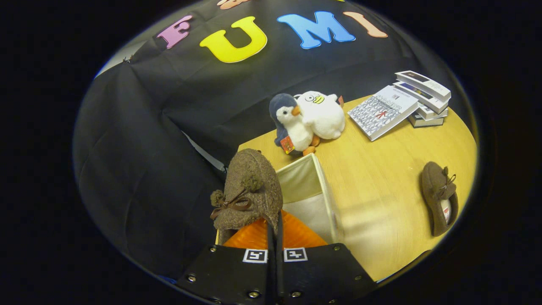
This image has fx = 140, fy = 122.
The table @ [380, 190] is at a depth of 266 millimetres.
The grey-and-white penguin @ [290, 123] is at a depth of 401 millimetres.
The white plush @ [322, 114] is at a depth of 392 millimetres.
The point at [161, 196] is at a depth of 569 millimetres.
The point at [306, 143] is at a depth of 439 millimetres.
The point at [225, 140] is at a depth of 878 millimetres.
